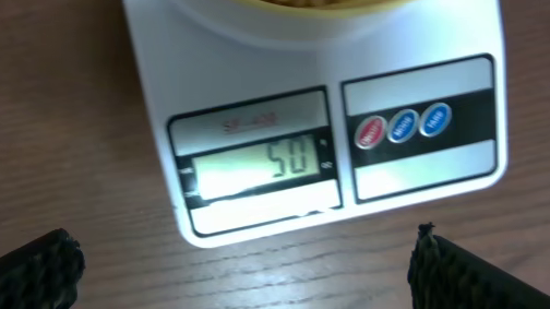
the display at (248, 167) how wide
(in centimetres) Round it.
2 centimetres.

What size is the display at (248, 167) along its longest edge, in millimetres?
53 millimetres.

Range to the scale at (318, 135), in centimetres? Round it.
15 centimetres.

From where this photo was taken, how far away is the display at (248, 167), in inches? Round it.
6 inches.

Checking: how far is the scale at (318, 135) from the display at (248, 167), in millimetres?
33 millimetres.

